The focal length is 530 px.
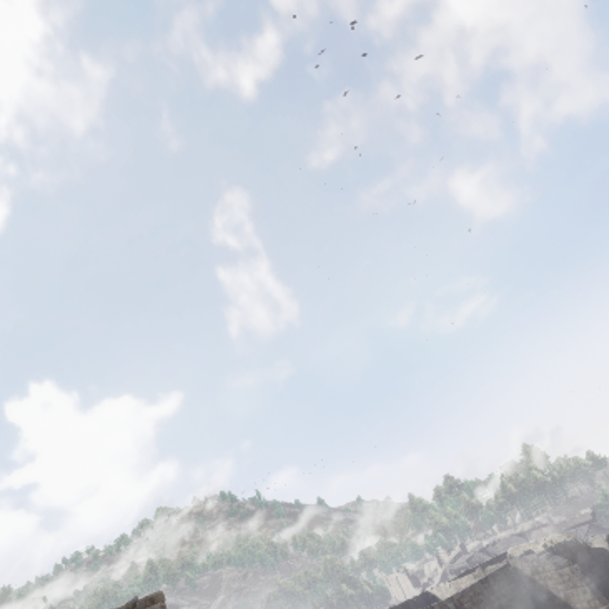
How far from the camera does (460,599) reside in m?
31.6

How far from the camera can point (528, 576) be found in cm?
3339

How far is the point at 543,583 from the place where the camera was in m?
32.4

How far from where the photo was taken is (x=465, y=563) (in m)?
74.7

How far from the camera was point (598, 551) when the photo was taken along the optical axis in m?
38.0

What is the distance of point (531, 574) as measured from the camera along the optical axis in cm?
3315

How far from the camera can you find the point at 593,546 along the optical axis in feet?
131

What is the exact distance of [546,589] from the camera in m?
32.2

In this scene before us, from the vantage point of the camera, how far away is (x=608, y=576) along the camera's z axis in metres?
37.0

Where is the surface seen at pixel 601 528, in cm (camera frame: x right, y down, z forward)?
(3933, 3053, 6821)
